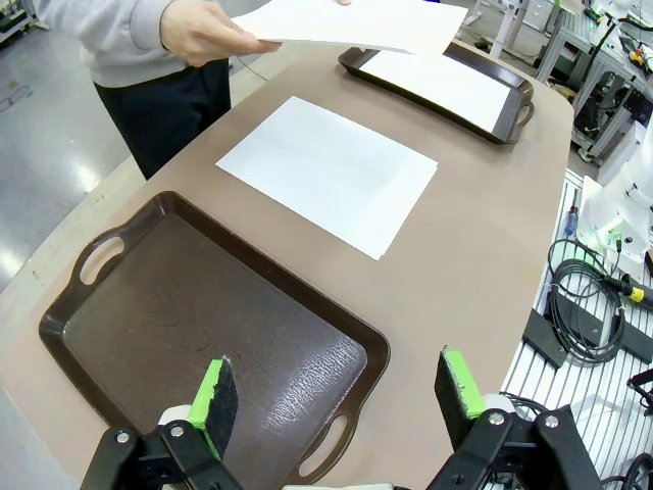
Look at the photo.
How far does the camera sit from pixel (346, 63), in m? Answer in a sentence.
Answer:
From the viewpoint of this photo, pixel (346, 63) is 0.666 metres away.
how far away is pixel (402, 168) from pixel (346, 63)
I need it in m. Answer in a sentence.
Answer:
The distance from pixel (346, 63) to pixel (402, 168) is 0.266 metres.
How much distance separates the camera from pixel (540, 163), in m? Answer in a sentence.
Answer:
Relative to the camera, pixel (540, 163) sits at a depth of 0.619 metres.
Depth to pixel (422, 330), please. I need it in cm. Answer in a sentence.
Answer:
In camera coordinates, pixel (422, 330) has a depth of 45.0 centimetres.
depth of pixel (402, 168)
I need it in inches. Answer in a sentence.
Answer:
Pixel (402, 168) is at a depth of 22.8 inches.
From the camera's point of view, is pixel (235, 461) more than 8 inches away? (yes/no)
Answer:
yes
